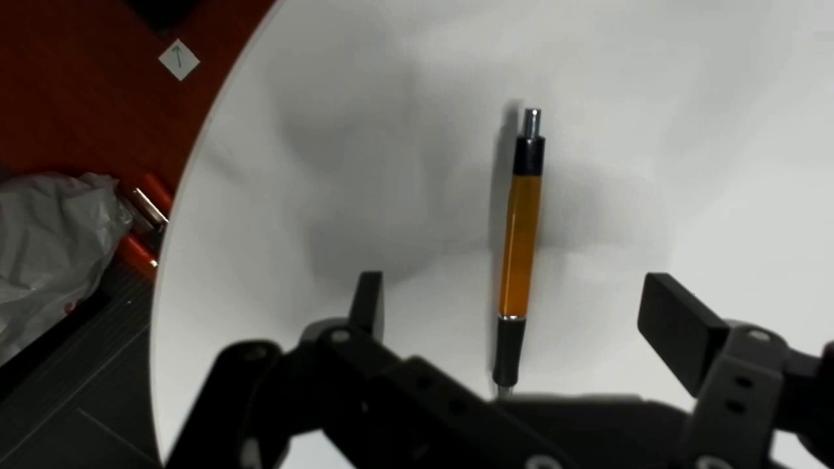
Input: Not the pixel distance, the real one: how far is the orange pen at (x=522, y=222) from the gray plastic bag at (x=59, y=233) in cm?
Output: 87.1 centimeters
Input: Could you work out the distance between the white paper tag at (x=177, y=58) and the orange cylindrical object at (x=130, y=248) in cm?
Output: 37.7 centimeters
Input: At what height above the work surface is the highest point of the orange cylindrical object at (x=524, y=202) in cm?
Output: 2.0 centimeters
